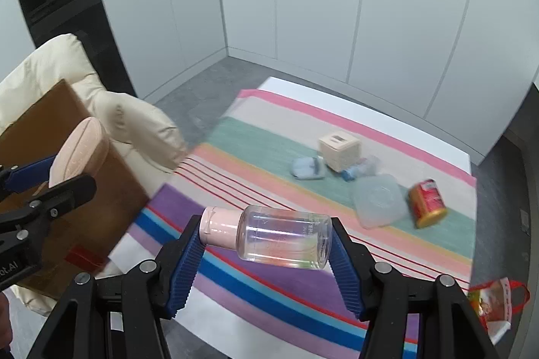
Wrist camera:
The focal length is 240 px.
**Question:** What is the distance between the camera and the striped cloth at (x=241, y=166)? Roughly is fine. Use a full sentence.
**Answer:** In camera coordinates, the striped cloth at (x=241, y=166) has a depth of 41 cm.

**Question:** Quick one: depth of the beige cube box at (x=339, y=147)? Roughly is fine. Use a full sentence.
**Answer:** The camera sees the beige cube box at (x=339, y=147) at a depth of 35 cm.

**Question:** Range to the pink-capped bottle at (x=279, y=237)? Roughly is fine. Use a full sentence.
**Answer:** In this image, the depth of the pink-capped bottle at (x=279, y=237) is roughly 10 cm.

